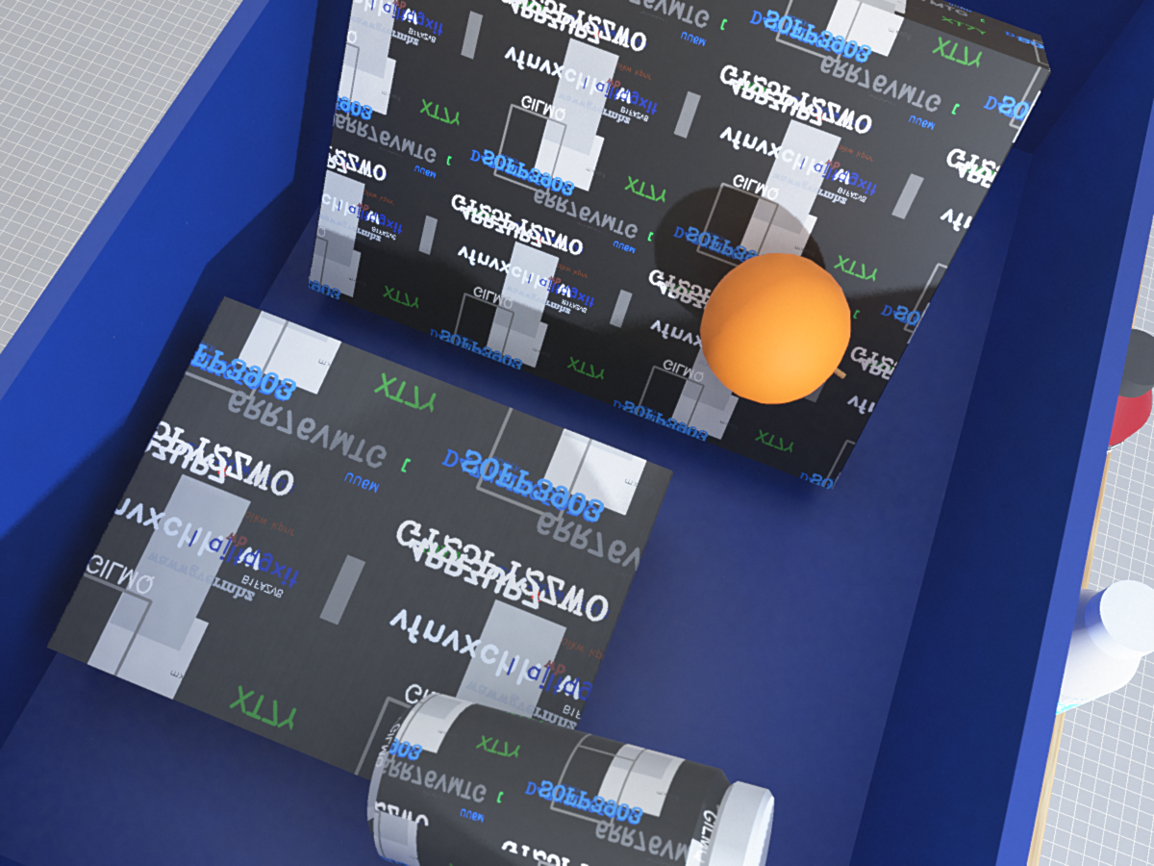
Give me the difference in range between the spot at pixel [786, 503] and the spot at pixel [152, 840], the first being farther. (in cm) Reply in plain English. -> 9.8 centimetres more distance.
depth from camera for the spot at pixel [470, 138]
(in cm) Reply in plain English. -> About 54.4 centimetres.
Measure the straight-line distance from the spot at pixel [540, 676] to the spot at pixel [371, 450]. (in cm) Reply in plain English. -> About 12.3 centimetres apart.
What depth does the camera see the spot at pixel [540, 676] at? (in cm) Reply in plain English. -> About 49.7 centimetres.
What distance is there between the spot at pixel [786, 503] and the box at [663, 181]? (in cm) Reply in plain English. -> I get 18.9 centimetres.
